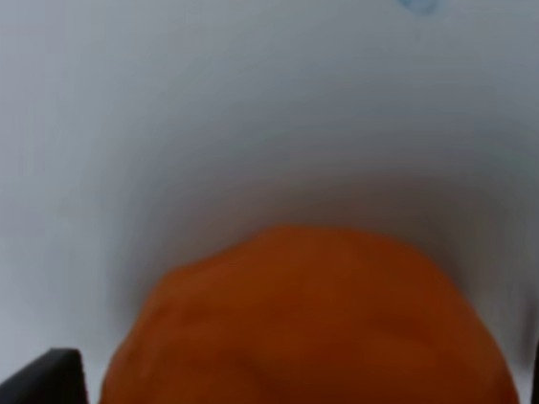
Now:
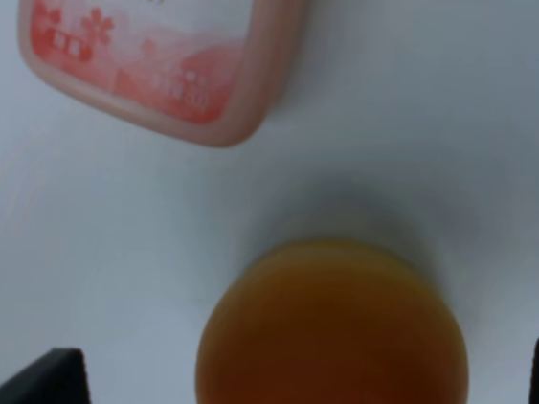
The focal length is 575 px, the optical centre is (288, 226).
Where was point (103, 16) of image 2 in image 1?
out of view
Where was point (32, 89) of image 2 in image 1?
out of view
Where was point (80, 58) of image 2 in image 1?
out of view
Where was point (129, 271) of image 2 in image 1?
out of view
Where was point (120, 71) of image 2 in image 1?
out of view
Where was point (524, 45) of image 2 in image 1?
out of view
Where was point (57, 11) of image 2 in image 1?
out of view
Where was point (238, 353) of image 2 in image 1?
out of view
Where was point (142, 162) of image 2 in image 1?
out of view
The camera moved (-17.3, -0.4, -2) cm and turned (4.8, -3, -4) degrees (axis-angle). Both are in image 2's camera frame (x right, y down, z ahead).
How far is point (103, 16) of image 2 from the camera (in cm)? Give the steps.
Same point in image 1: out of view, so can't triangulate
Estimated depth: about 10.8 cm
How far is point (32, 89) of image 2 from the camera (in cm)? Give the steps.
Same point in image 1: out of view, so can't triangulate
Estimated depth: about 15.1 cm
